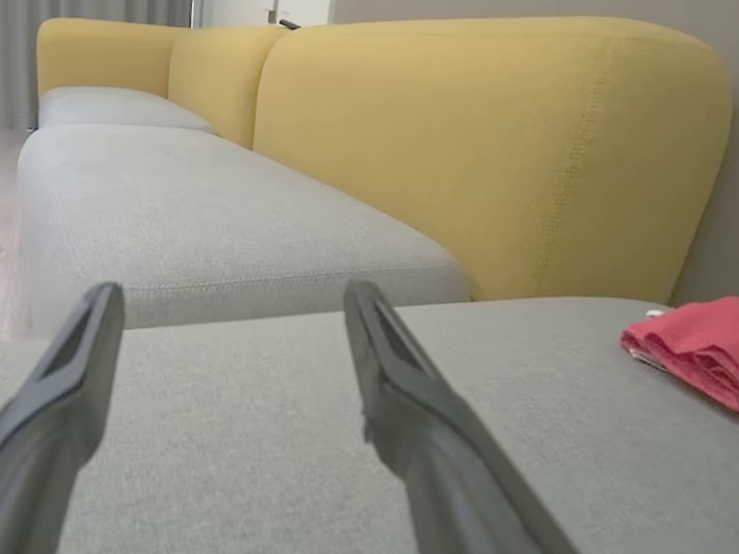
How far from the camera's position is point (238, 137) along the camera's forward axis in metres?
1.74

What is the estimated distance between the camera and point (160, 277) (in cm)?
57.8

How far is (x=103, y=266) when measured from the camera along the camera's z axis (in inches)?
22.64

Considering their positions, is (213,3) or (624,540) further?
(213,3)

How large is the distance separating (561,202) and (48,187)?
800 mm

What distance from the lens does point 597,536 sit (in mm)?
291

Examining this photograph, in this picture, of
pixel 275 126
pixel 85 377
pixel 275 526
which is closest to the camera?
pixel 85 377

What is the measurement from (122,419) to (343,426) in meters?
0.12

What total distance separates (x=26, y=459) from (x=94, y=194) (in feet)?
2.67

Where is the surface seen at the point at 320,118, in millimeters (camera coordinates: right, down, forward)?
(-112, -369, 1287)

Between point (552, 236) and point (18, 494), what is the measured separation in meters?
0.81

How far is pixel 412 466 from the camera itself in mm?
81

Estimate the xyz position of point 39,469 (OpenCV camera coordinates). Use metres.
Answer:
(-0.039, 0.024, 0.060)

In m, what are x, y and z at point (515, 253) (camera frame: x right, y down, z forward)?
(0.196, -0.034, 0.837)

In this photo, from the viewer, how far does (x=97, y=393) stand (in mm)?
76

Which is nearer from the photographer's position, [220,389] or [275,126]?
[220,389]

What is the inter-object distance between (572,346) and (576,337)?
0.089 ft

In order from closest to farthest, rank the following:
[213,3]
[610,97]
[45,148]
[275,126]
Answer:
[610,97]
[45,148]
[275,126]
[213,3]

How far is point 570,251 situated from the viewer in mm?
820

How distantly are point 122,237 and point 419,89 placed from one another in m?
0.59

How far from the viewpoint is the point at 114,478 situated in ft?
0.80

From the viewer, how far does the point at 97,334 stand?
3.13 inches

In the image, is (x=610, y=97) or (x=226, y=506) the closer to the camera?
(x=226, y=506)
